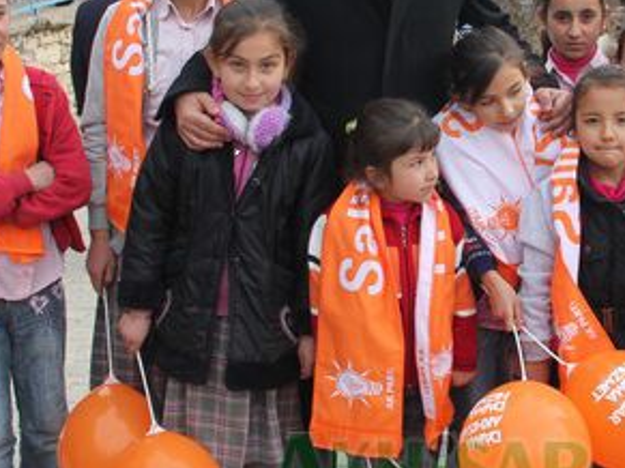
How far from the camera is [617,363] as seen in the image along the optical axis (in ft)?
8.99

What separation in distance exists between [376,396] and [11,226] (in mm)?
1099

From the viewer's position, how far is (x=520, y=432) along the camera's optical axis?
2.59 m

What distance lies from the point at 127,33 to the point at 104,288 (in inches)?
28.4

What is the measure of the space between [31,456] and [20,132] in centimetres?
97

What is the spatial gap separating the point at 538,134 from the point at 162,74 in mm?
1049

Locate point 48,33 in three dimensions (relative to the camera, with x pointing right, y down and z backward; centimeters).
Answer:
(-256, -197, -1132)

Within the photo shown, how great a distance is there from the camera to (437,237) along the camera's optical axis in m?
2.84

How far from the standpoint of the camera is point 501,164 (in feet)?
9.95

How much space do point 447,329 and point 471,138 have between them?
531mm

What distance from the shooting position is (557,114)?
299 centimetres

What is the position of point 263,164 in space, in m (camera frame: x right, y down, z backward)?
(-0.12, -0.18, -2.93)

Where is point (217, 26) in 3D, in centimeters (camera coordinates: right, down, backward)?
(-24, -52, -289)

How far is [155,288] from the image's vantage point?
305 centimetres

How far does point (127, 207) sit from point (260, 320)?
1.70ft

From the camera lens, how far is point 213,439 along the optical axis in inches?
124

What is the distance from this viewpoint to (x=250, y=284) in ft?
9.73

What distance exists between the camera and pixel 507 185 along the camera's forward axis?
3026mm
